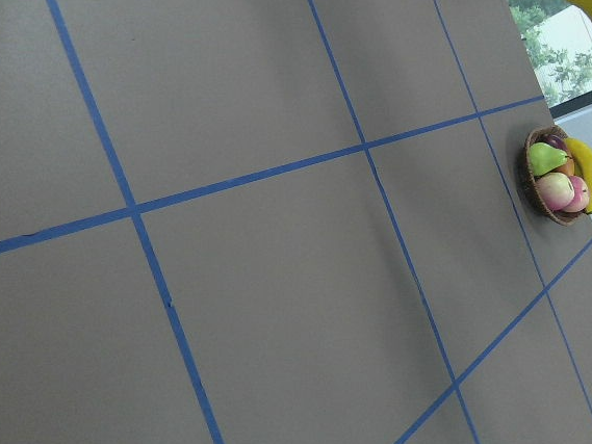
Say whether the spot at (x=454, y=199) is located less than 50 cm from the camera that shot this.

no

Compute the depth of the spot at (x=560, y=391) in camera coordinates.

around 96.0 cm

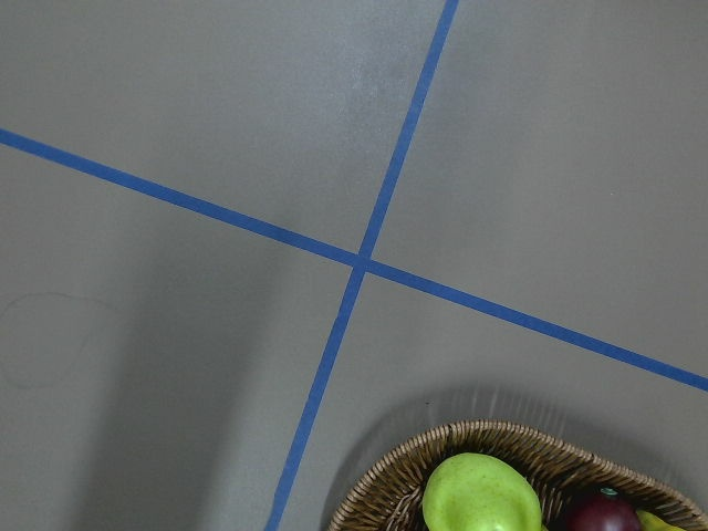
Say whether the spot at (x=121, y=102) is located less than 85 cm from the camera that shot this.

yes

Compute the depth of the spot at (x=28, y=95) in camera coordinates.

around 37.4 cm

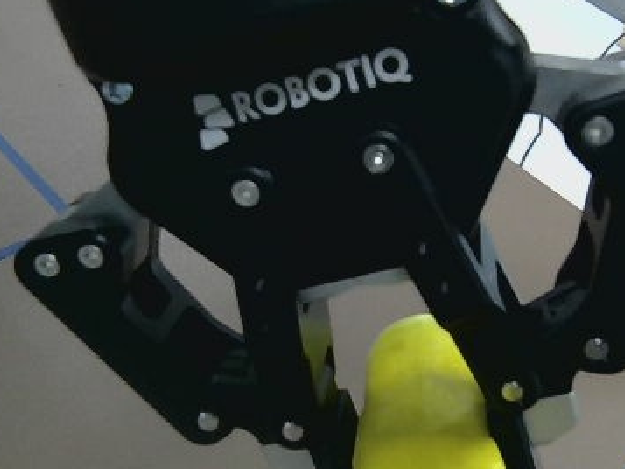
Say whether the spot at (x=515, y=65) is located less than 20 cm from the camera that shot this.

yes

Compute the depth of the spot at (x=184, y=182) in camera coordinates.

around 14.6 cm

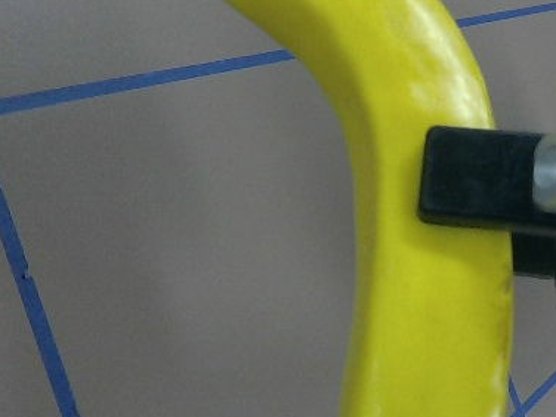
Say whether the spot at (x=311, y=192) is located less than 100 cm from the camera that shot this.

yes

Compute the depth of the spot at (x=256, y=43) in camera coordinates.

around 57.0 cm

